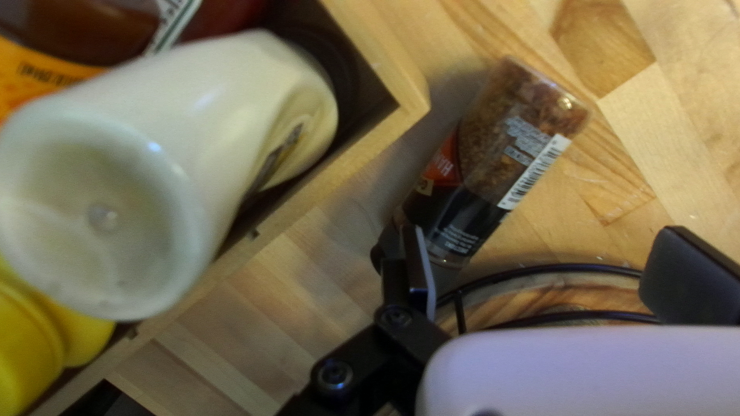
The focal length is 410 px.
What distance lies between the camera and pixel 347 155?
0.139 m

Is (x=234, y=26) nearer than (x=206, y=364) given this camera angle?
Yes

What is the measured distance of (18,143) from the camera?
64mm

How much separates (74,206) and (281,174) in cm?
7.8

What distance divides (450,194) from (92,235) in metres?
0.135

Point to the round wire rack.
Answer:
(540, 269)

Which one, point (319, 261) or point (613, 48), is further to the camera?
point (319, 261)

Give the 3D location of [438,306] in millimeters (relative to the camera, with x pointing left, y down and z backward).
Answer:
(-39, 51, -227)

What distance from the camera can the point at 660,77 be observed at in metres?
0.181

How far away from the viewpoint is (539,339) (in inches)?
3.13

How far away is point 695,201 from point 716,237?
2.6 cm

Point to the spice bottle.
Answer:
[494,162]

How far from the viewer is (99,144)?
6.5 cm

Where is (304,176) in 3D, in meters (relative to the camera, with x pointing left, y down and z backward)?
(0.024, -0.015, -0.153)

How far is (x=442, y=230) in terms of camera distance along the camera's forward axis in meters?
0.180

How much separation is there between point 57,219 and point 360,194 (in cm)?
16.0

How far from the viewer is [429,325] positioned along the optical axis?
103 mm

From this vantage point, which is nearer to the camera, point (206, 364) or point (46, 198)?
point (46, 198)

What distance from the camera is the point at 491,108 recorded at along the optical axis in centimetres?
16.2
